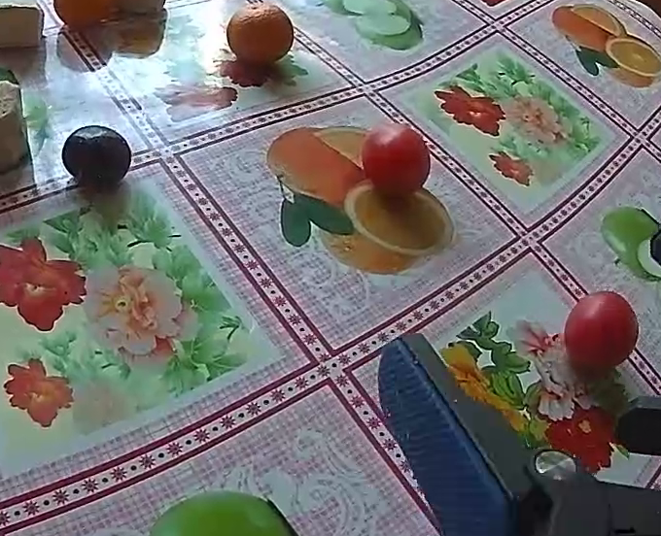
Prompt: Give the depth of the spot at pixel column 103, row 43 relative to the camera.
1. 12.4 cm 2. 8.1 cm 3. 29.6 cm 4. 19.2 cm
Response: 3

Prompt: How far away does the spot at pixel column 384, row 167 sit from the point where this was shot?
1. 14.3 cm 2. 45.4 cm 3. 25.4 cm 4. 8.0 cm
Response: 3

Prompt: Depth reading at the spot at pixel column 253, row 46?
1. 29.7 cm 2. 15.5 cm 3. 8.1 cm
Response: 1

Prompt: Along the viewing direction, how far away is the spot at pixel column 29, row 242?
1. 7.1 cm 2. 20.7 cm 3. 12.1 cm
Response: 2

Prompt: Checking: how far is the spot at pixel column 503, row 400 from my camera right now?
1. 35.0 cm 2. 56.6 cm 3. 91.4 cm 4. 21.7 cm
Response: 4

